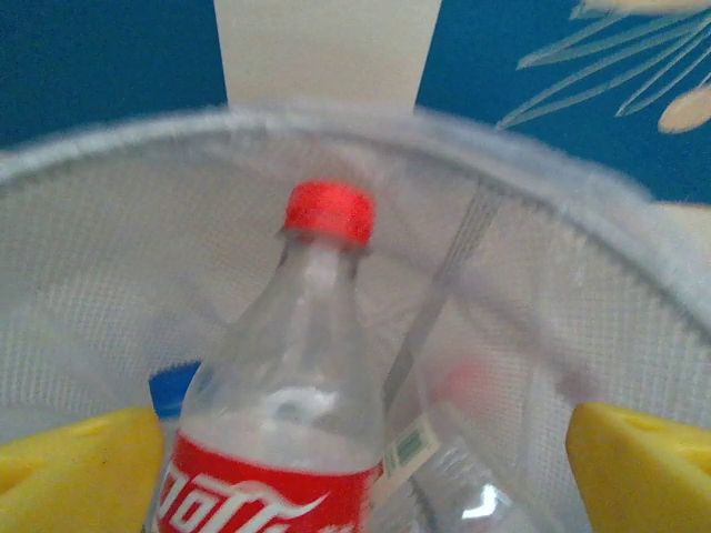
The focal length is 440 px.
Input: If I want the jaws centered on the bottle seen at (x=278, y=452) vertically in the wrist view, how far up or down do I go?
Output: down: 1.0 centimeters
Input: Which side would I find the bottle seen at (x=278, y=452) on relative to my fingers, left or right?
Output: left
